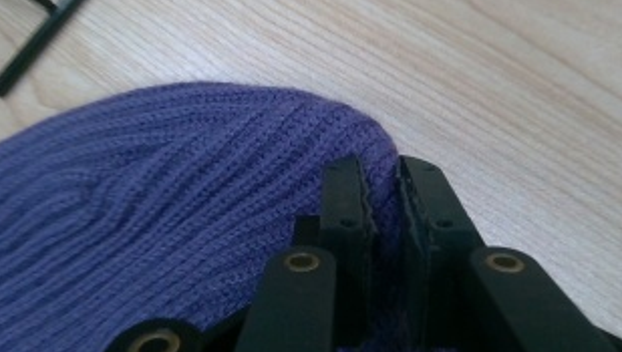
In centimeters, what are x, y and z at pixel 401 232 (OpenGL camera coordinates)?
(2.0, -1.2, -9.4)

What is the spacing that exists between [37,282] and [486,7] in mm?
148

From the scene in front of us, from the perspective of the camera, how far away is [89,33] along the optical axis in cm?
15.6

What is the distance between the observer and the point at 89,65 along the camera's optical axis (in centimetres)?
15.3

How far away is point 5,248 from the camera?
11.4 cm

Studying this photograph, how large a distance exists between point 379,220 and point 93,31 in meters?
0.12

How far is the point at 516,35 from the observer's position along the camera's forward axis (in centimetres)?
13.2

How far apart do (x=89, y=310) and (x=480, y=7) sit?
13.9 centimetres

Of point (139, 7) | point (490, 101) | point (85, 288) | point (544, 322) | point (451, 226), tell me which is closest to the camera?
point (544, 322)

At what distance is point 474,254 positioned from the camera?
0.07m

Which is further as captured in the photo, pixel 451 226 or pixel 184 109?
pixel 184 109

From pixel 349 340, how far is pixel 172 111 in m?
0.08

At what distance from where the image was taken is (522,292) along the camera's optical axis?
6.0 cm

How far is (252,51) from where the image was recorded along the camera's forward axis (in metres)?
0.14

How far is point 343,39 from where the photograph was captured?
140 millimetres

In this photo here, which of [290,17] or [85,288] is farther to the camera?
[290,17]

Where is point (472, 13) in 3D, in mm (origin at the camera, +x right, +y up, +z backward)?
(52, 52, -135)

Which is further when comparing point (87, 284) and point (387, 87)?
point (387, 87)

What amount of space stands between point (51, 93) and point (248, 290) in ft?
0.34

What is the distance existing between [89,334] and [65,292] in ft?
0.04

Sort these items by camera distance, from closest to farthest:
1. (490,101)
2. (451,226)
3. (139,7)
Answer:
(451,226) → (490,101) → (139,7)

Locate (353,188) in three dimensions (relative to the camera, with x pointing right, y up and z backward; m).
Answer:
(0.009, -0.002, -0.090)

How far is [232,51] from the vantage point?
146 mm
